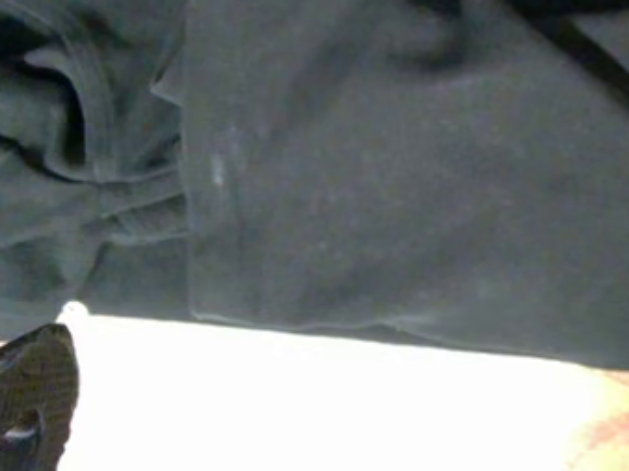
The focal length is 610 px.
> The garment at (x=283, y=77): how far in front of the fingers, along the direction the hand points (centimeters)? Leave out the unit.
12.1
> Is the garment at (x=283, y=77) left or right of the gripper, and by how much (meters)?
0.031 left
